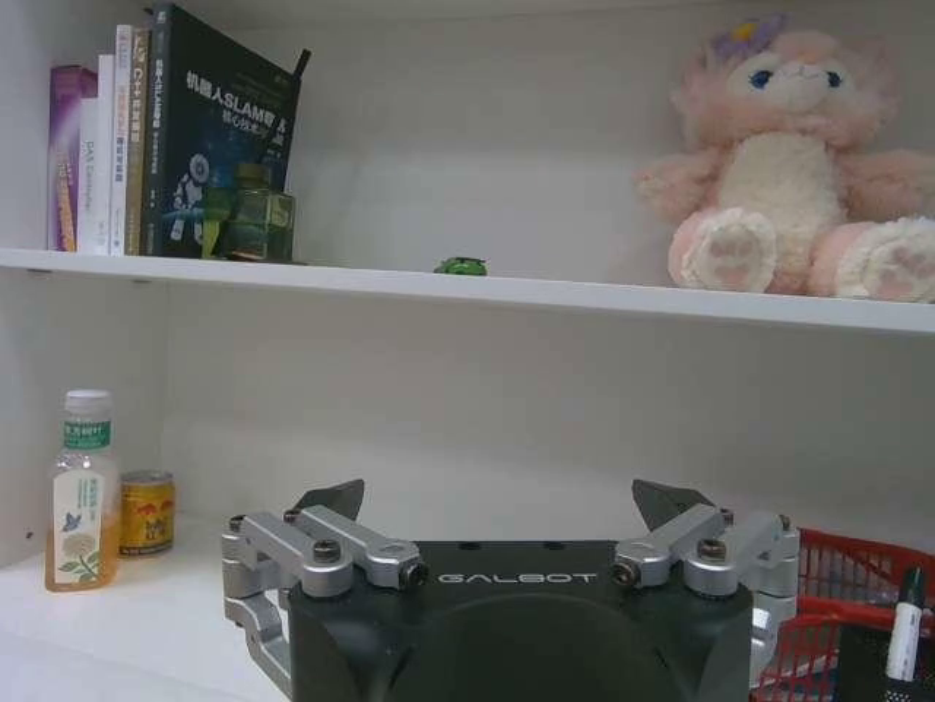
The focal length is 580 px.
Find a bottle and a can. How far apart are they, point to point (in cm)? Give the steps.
Bottle: pixel (82, 541), depth ≈ 57.9 cm
Can: pixel (148, 519), depth ≈ 65.9 cm
Difference across the image ≈ 2.2 cm
Depth difference = 65.9 - 57.9 = 8.0 cm
Distance = √(difference across the image² + depth difference²) = √(2.2² + 8.0²) = 8.3 cm
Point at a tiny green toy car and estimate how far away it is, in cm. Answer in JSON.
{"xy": [462, 263], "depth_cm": 53.2}
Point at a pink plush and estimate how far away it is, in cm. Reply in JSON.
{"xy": [775, 198], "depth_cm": 47.1}
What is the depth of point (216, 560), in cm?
67.5
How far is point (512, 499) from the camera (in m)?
0.690
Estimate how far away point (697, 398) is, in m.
0.631
